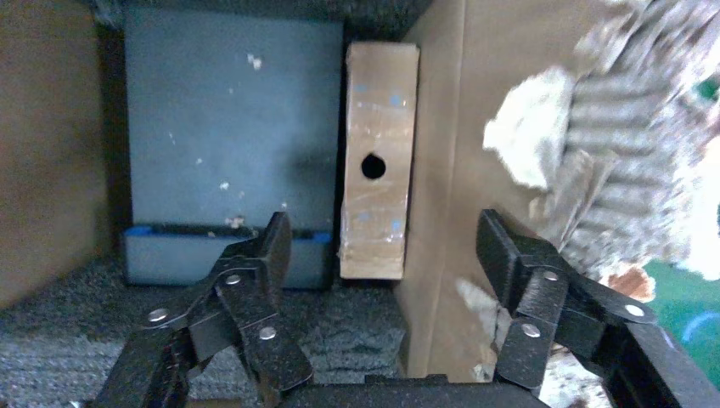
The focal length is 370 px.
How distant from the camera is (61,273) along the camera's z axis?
0.235m

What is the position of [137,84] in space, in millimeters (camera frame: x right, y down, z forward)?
(-149, -82, 243)

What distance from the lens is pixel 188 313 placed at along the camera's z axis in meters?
0.097

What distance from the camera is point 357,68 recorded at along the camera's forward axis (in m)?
0.240

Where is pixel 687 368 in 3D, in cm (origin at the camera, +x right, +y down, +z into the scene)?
(6.8, 3.4, 7.7)

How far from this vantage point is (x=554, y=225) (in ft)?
0.413

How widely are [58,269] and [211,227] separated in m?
0.094

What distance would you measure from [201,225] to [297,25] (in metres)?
0.154

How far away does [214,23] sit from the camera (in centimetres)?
24.0

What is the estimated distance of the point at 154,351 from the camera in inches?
3.28

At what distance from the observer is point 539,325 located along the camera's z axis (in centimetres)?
8.7

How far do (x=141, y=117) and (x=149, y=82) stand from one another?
0.079 feet

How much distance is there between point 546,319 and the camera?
0.293ft

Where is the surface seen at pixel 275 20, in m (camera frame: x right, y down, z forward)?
(-0.058, -0.124, 0.244)

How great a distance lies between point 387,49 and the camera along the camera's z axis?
240mm
